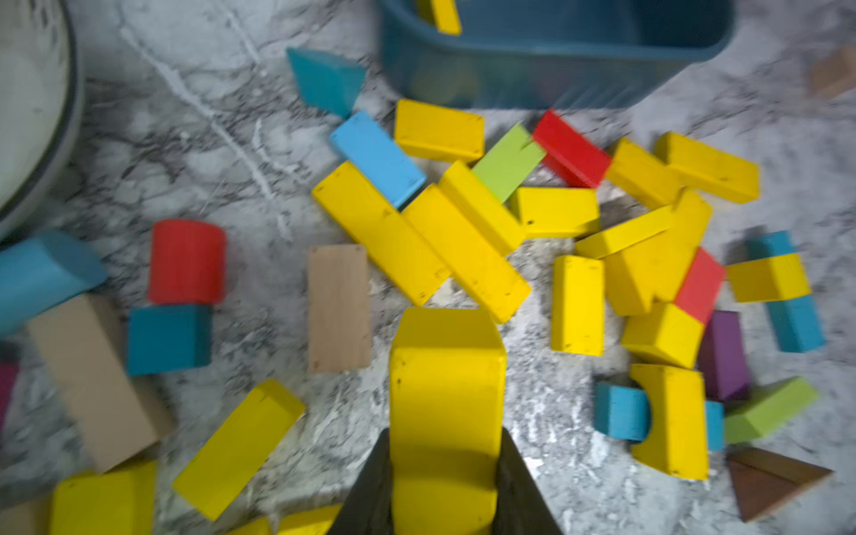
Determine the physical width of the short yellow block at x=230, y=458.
Just about 0.025 m.
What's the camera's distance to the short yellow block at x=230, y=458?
The short yellow block at x=230, y=458 sits about 0.135 m away.
